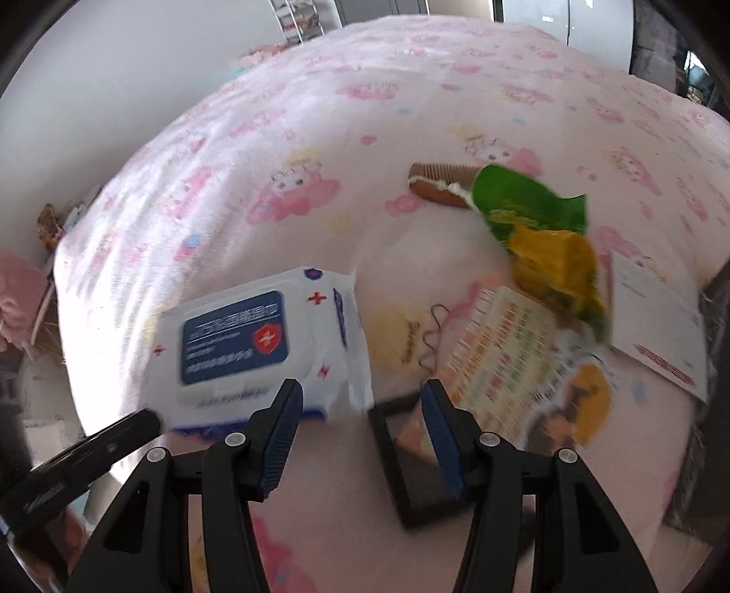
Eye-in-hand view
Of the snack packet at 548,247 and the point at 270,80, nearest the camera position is the snack packet at 548,247.
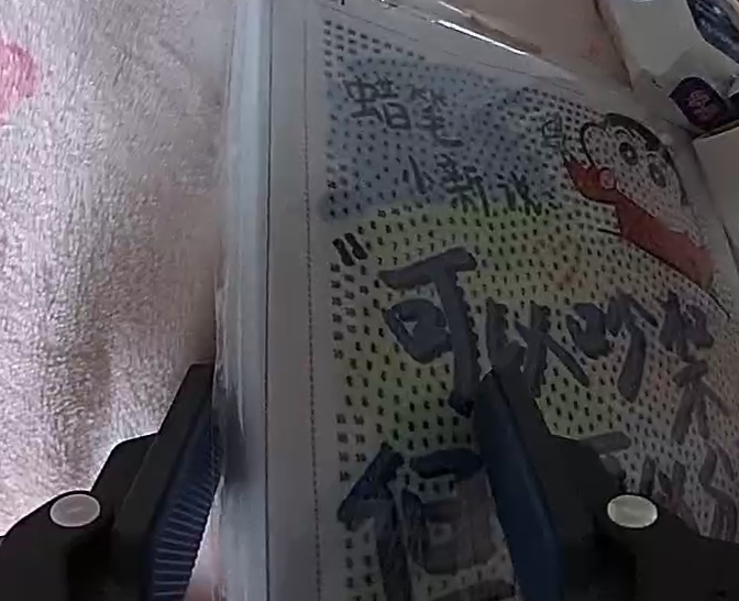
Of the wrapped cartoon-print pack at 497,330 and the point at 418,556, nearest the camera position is the point at 418,556.
